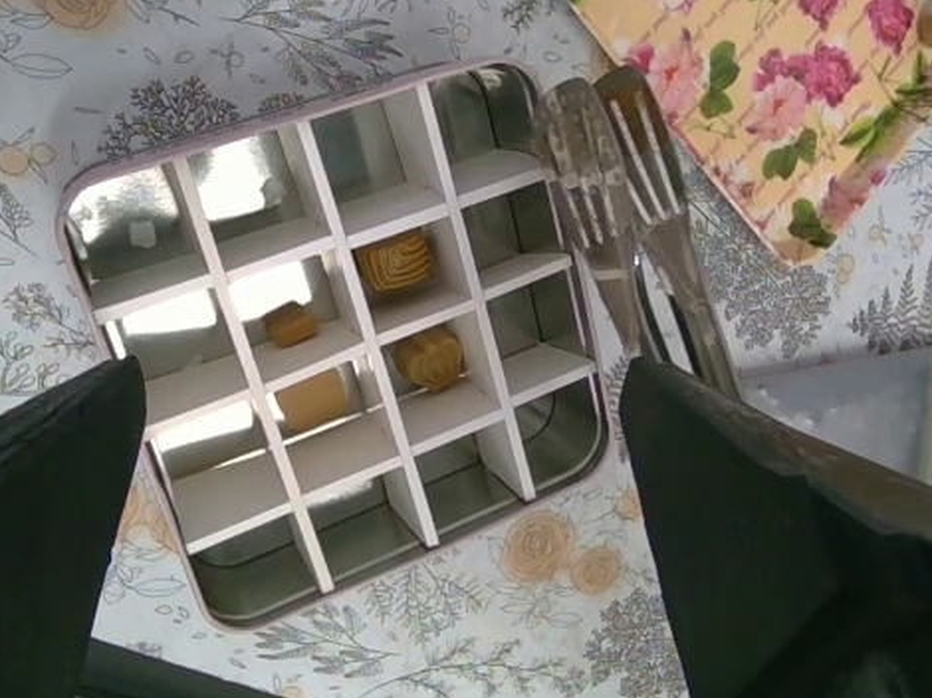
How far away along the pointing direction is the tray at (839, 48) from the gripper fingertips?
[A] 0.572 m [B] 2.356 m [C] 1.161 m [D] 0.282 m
D
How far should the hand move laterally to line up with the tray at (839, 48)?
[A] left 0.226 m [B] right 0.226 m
B
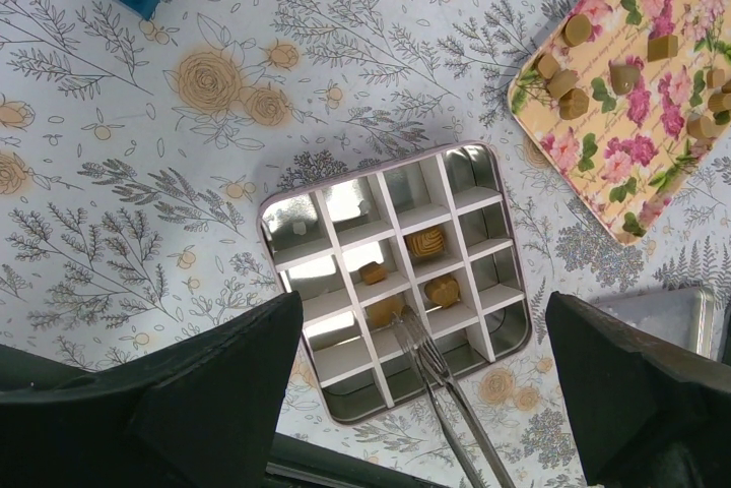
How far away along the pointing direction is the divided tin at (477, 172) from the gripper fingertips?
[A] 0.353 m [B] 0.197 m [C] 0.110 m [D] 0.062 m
B
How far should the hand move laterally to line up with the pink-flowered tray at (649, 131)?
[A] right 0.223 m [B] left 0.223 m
A
